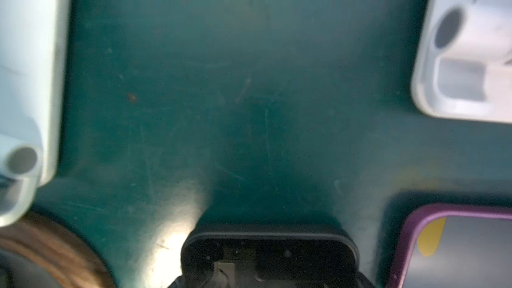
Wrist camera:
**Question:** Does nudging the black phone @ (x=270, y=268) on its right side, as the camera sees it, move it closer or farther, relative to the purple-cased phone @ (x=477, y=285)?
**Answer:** Farther.

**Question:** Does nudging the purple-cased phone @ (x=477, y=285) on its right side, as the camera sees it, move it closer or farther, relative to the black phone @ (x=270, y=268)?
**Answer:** Closer.

